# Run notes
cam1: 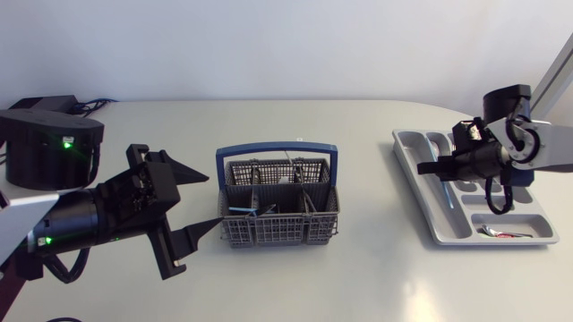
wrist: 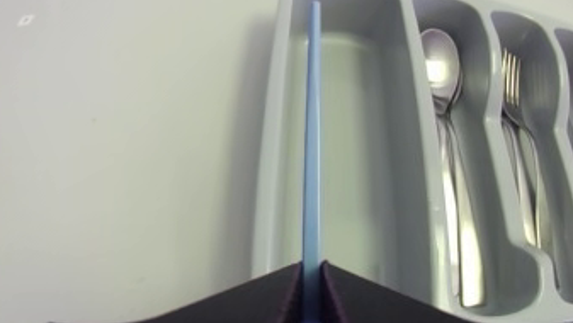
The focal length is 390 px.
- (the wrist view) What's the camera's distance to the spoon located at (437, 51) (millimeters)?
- 268 mm
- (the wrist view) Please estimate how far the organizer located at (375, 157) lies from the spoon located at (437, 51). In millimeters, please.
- 100 mm
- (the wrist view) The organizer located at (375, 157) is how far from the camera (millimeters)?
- 248 mm
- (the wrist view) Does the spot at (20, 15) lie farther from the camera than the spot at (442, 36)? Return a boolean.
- true
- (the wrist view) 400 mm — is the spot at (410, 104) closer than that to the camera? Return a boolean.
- true
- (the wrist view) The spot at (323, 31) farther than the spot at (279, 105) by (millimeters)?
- 95 mm
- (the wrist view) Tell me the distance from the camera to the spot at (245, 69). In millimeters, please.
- 284 mm
